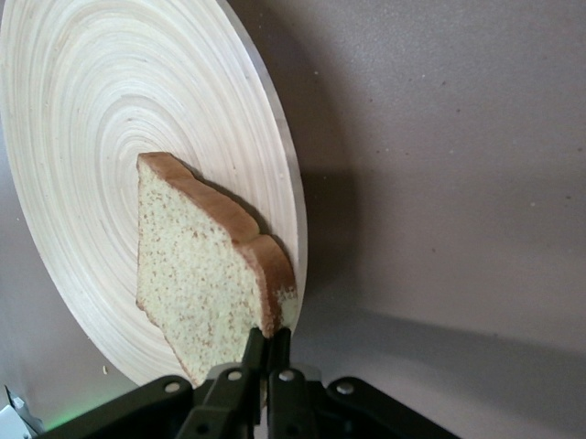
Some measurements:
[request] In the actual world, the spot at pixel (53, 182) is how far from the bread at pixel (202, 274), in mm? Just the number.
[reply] 203
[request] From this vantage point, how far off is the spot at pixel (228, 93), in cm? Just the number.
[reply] 15.3
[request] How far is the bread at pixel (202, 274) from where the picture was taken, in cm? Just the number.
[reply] 16.9
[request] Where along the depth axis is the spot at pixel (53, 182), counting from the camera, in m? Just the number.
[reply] 0.288
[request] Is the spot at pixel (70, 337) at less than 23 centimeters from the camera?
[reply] nope
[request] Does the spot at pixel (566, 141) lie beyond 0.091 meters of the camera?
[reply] yep
